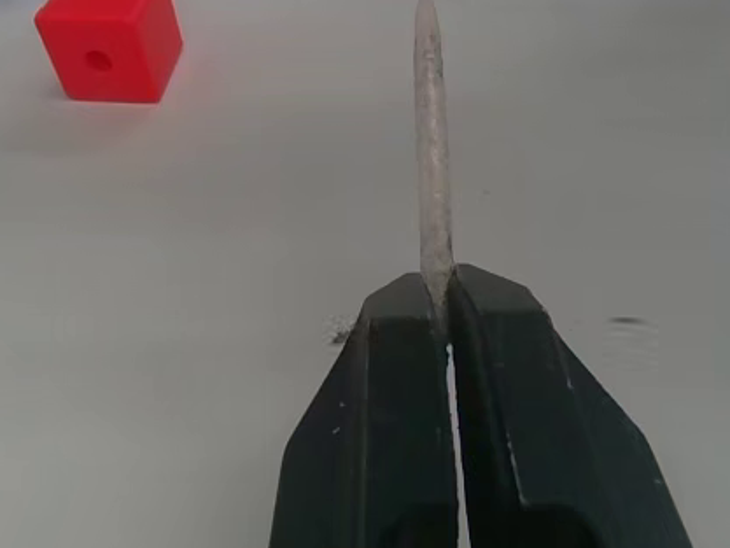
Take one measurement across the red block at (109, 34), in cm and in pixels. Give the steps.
Real size ≈ 4.1 cm
Edge pixels: (38, 32), (180, 36)
Size in the image = √((180 − 38)² + (36 − 32)²) = 142 px
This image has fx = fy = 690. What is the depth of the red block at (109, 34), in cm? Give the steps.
Depth = focal length × real size / size in the image = 690 × 4.1 / 142 = 19.9 cm
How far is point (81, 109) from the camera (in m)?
0.21
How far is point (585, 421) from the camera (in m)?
0.07
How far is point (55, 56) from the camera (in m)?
0.20
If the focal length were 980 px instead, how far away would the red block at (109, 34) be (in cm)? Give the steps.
Depth = focal length × real size / size in the image = 980 × 4.1 / 142 = 28.3 cm
